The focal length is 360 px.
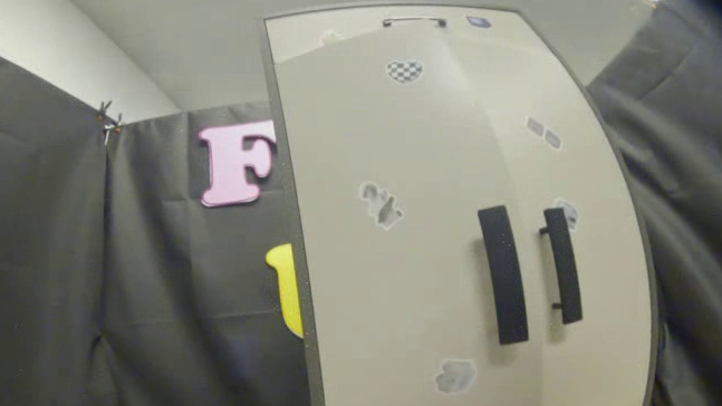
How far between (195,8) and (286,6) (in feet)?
2.015

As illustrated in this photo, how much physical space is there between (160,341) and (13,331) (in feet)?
1.423

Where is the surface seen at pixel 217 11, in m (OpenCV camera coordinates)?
(-0.854, -1.588, 2.044)

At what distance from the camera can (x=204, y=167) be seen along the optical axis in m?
1.062

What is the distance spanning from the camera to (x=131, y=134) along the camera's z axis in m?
1.073

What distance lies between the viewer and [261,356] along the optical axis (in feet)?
2.814

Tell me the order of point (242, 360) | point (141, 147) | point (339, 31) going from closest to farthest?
point (339, 31), point (242, 360), point (141, 147)

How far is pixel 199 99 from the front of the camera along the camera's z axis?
2.920 m

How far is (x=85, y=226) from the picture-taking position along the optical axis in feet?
2.749

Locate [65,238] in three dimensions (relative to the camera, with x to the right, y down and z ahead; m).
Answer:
(-0.808, 0.075, 0.737)

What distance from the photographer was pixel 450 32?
1.868 feet

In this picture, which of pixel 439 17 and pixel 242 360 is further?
pixel 242 360

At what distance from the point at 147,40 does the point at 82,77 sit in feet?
2.757

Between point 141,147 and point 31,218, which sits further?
point 141,147

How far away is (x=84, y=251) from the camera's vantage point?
0.801m

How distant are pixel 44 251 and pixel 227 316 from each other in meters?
0.558

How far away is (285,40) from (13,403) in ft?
3.324

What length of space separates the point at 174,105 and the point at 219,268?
2517 mm

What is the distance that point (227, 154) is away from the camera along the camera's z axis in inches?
43.50

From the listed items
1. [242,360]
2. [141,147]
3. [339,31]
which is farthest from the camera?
[141,147]

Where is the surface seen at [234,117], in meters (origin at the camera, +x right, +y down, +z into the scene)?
(-0.419, -0.355, 1.172)

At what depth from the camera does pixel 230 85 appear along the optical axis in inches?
111.95
